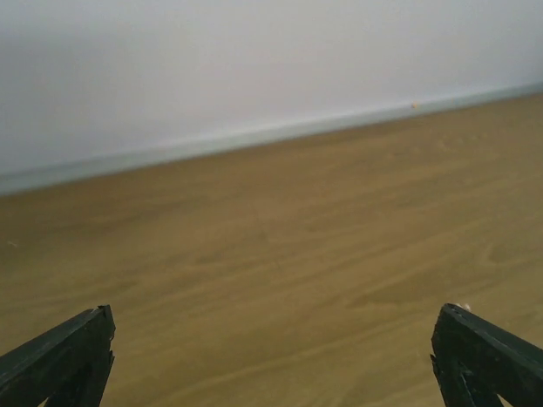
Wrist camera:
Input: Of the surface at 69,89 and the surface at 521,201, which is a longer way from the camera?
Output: the surface at 521,201
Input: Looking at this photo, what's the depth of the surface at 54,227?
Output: 32.9 centimetres
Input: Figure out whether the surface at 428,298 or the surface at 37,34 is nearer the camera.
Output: the surface at 37,34
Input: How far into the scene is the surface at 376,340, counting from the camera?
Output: 32.7 centimetres
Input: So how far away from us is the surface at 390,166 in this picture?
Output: 45.0 centimetres
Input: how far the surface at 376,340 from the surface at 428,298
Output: 7.9 centimetres
